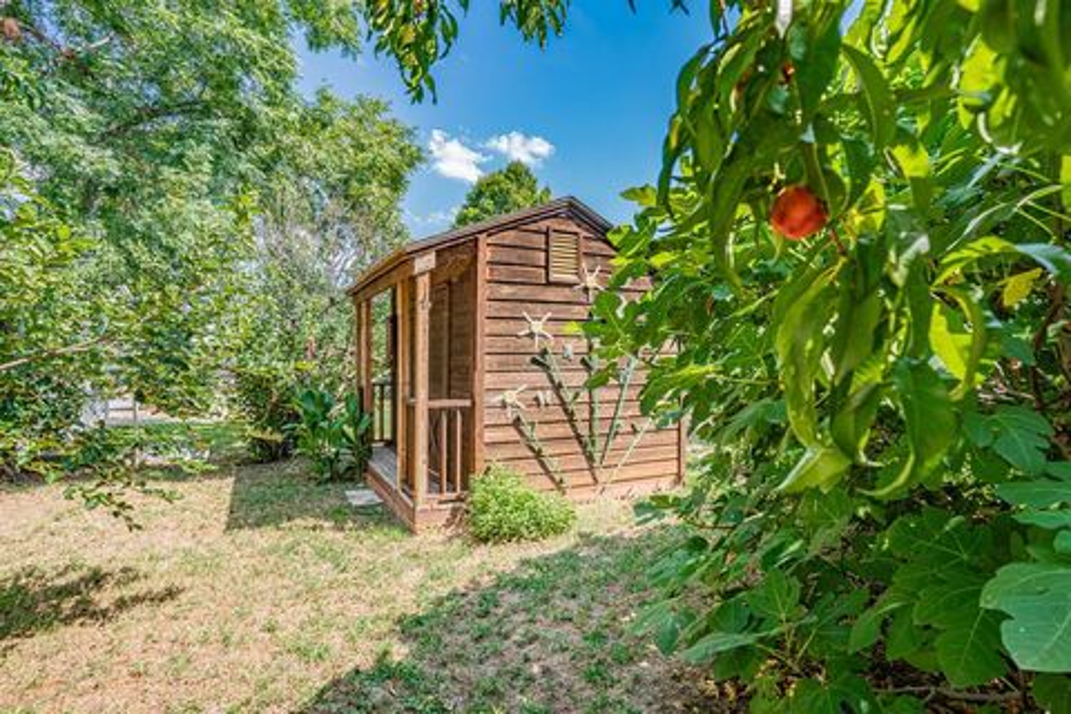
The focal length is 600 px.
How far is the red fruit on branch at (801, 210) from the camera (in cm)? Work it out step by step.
Edge pixels: (769, 213), (827, 213)
Physical size ≈ 4.2 cm
Apparent size = 827 - 769 = 58 px
Depth = focal length · physical size / apparent size = 600 · 4.2 / 58 = 43.4 cm
